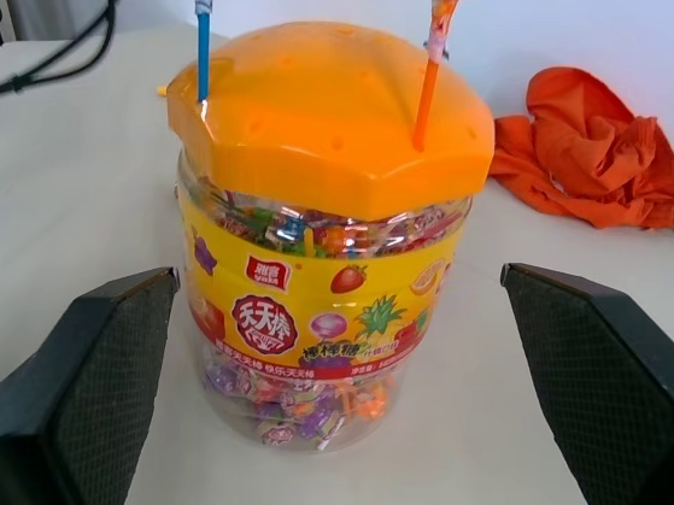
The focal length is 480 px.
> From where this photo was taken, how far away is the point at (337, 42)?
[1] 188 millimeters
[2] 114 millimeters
[1] 188 millimeters
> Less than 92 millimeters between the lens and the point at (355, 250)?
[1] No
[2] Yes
[1] No
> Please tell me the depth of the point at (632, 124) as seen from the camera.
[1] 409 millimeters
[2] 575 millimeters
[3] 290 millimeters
[2] 575 millimeters
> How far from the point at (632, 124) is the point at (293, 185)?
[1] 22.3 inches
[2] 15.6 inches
[1] 22.3 inches
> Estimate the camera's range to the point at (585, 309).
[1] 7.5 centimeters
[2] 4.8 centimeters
[1] 7.5 centimeters
